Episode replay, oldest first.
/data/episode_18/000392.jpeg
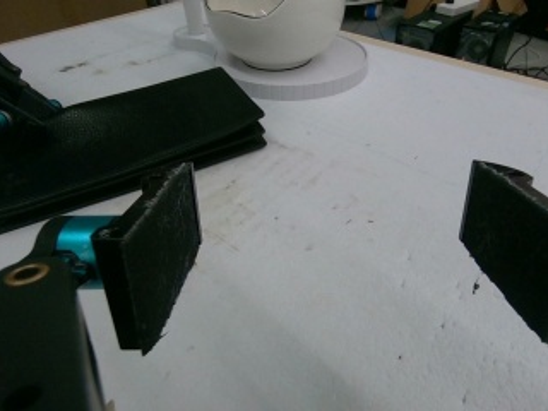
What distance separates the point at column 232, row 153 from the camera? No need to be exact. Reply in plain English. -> Seen from the camera, the point at column 232, row 153 lies at a depth of 284 millimetres.
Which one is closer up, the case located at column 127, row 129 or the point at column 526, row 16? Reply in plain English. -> Between the case located at column 127, row 129 and the point at column 526, row 16, the one more in the foreground is the case located at column 127, row 129.
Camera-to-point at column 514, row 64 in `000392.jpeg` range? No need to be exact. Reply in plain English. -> The camera depth at the point at column 514, row 64 in `000392.jpeg` is 1919 millimetres.
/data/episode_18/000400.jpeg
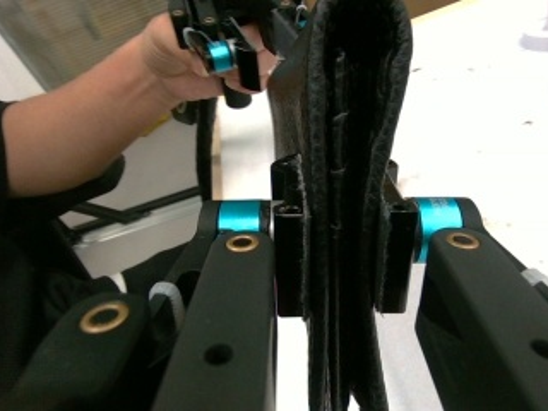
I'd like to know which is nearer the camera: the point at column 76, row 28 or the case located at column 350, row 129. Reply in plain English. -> In the depth comparison of the point at column 76, row 28 and the case located at column 350, row 129, the closer one is the case located at column 350, row 129.
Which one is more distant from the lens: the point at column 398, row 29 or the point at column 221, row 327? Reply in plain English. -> Of the point at column 398, row 29 and the point at column 221, row 327, the more distant from the viewpoint is the point at column 398, row 29.
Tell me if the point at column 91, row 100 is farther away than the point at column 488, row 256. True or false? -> True
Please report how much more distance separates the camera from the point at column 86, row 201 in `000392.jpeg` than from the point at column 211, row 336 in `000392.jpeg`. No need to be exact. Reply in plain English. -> The depth gap between the point at column 211, row 336 in `000392.jpeg` and the farther point at column 86, row 201 in `000392.jpeg` is 79 millimetres.
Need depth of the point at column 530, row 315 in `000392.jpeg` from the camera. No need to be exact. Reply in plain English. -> The point at column 530, row 315 in `000392.jpeg` has a depth from the camera of 81 millimetres.
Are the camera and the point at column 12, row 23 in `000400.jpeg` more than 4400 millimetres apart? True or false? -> False
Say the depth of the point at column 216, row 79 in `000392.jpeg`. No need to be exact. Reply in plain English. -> The distance from the camera to the point at column 216, row 79 in `000392.jpeg` comes out to 342 millimetres.
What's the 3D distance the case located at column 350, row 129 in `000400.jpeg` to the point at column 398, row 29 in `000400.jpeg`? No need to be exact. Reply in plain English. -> As the crow flies, the case located at column 350, row 129 in `000400.jpeg` to the point at column 398, row 29 in `000400.jpeg` is 23 millimetres.
